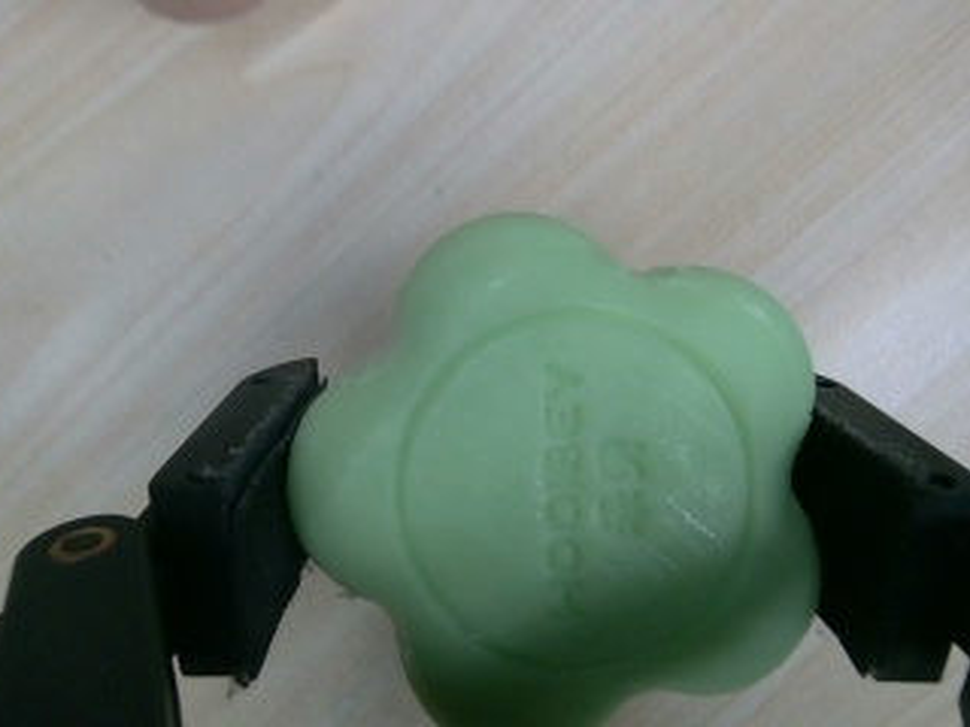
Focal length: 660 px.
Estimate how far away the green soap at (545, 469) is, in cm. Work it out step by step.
Physical size ≈ 5.7 cm
Edge pixels: (292, 469), (789, 469)
Size in the image = 789 - 292 = 497 px
Depth = focal length · physical size / size in the image = 660 · 5.7 / 497 = 7.6 cm
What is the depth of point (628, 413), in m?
0.070
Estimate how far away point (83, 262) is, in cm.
13.7
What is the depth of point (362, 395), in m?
0.074
